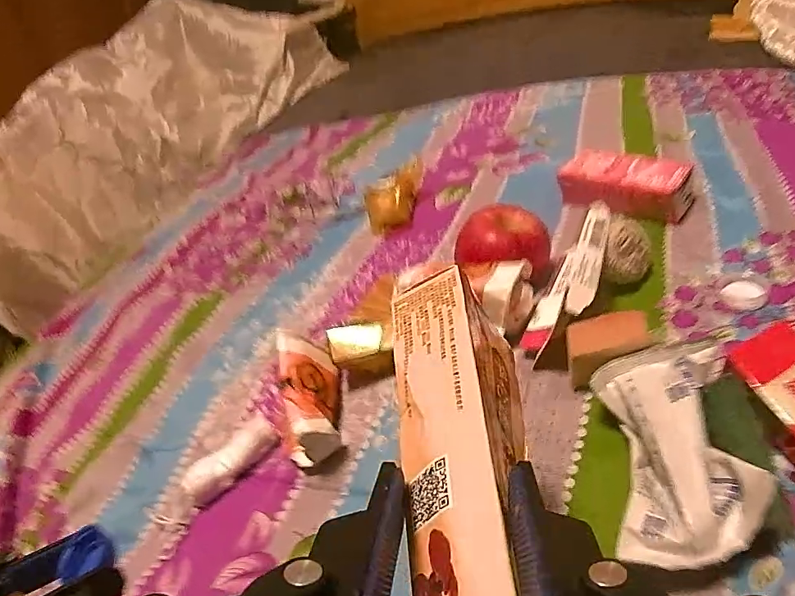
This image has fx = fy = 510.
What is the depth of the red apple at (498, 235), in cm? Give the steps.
Physical size: about 7.1 cm
Endpoints: (460, 231), (549, 242)
Apparent size = sqrt((549 - 460)^2 + (242 - 231)^2) = 90 px
Distance = focal length * physical size / apparent size = 510 * 7.1 / 90 = 40.2 cm
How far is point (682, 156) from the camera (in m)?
0.493
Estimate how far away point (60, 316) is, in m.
0.693
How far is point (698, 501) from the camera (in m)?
0.195
